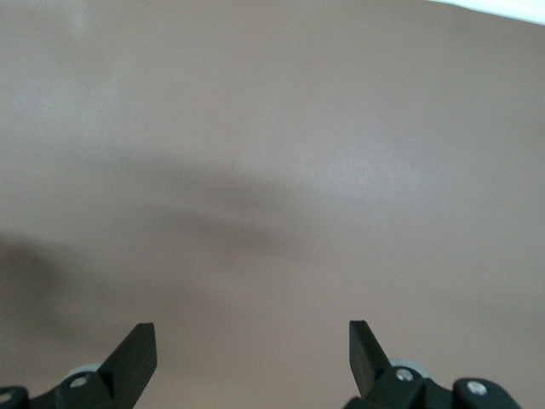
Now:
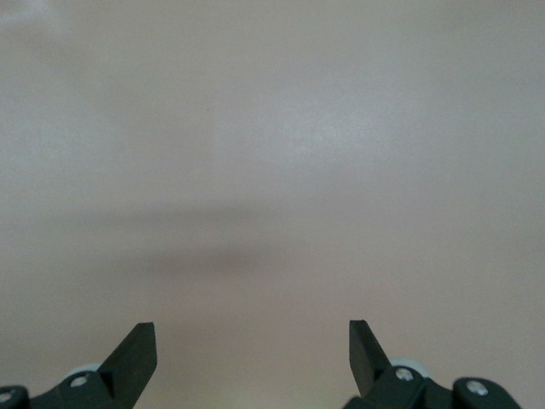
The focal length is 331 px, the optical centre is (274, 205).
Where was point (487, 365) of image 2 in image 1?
out of view
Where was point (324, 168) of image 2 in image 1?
[355, 274]
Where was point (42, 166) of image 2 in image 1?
[16, 176]
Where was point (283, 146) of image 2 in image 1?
[310, 233]
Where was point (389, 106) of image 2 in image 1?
[460, 220]
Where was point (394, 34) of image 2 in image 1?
[492, 132]
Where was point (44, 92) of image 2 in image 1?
[42, 91]
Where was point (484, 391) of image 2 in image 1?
on the gripper
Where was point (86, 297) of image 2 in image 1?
[26, 343]
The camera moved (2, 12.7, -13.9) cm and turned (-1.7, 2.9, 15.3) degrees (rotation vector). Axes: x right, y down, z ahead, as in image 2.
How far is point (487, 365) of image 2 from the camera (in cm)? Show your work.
In image 1: out of view, so can't triangulate
Estimated depth ≈ 68.9 cm
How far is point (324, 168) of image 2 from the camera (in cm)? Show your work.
In image 1: (355, 274)
Lens distortion: small
Corrected for the turn = (355, 274) rotated by (1.7, -2.9, -15.3) degrees = (351, 242)
Shift in y = 242 − 168 = 74 px
Pixels from centre = 242 − 205 = 37 px
Depth = (focal length × move down − pixels from centre × move ahead) / shift = (331 × 12.7 − 37 × (-13.9)) / 74 = (4203.7 − (-514.3)) / 74 = 4718 / 74 = 63.8 cm
